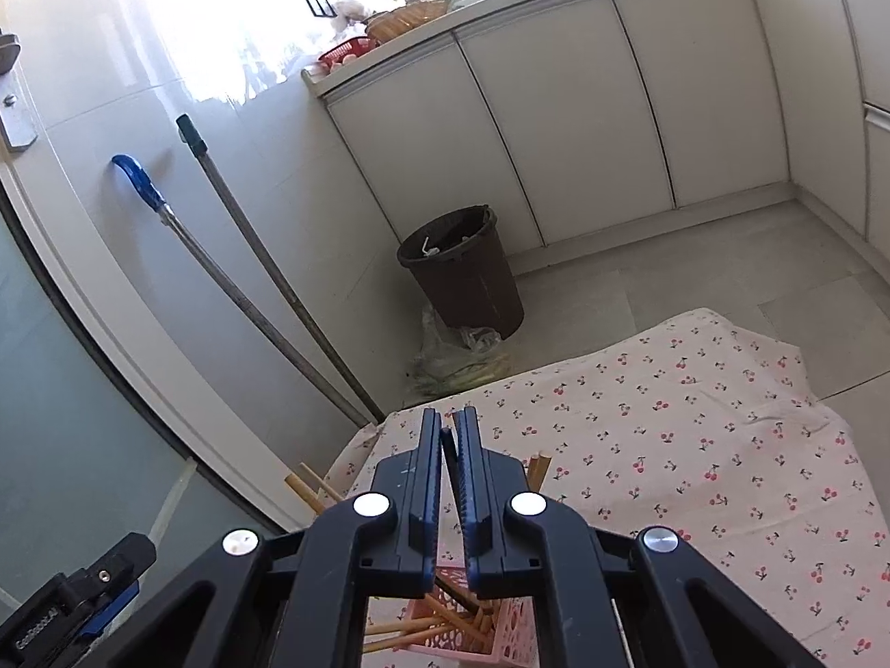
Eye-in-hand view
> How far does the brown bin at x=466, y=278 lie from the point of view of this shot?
Its depth is about 0.96 metres.
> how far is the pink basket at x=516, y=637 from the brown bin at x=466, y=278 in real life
About 0.79 metres, straight-line.
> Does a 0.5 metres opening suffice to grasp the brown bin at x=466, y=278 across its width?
yes
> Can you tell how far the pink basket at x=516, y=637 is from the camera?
Somewhere near 0.24 metres.
